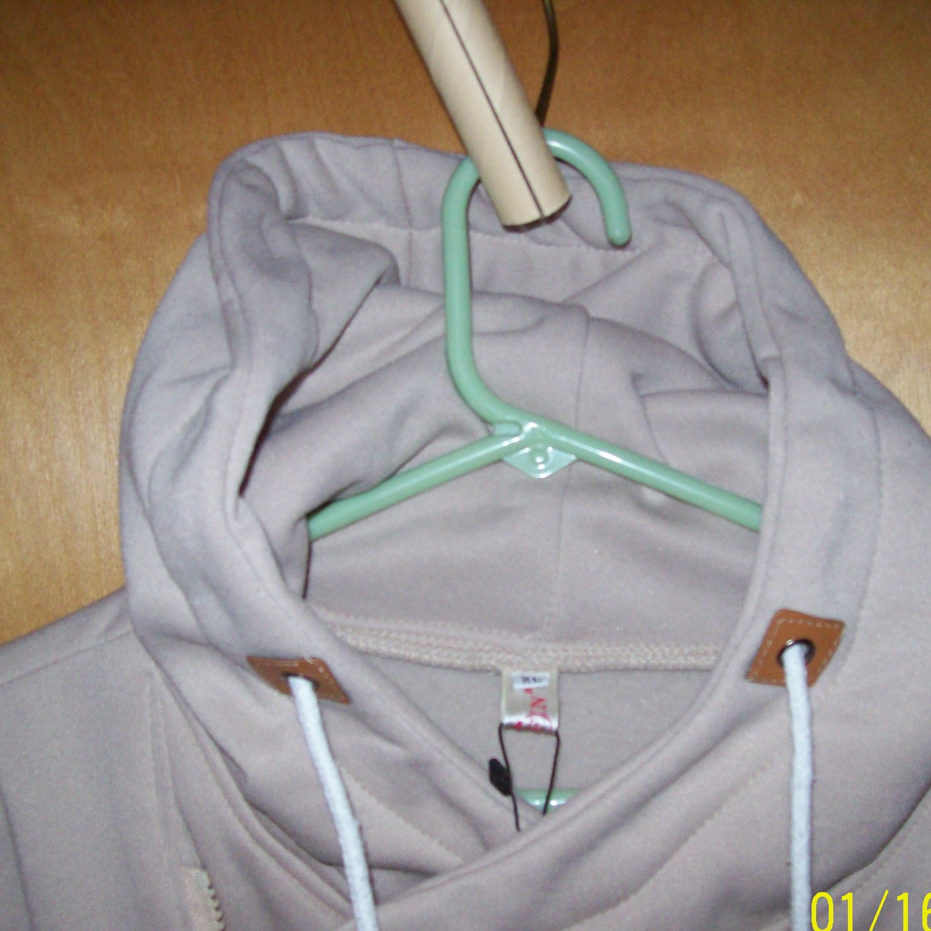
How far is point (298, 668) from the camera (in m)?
0.45
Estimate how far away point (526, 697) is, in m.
0.49
